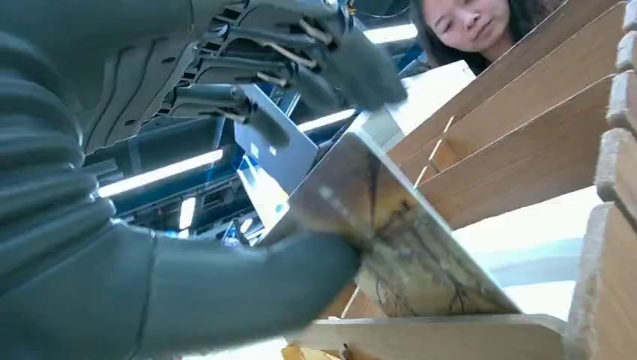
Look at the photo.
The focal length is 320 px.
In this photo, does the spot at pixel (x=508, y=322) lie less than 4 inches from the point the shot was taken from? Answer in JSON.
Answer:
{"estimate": true}
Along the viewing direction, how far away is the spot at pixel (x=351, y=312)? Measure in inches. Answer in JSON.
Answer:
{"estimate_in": 5.5}
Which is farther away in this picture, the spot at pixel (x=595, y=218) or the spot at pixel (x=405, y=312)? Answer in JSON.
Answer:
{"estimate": "spot at pixel (x=405, y=312)"}
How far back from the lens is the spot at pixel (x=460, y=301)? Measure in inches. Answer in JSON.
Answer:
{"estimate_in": 3.0}
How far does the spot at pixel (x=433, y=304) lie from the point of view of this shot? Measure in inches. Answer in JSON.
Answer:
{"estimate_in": 3.3}
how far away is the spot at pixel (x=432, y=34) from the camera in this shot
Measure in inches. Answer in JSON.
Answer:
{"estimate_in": 28.2}
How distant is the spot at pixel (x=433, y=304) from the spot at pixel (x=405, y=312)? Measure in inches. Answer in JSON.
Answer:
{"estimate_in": 0.5}
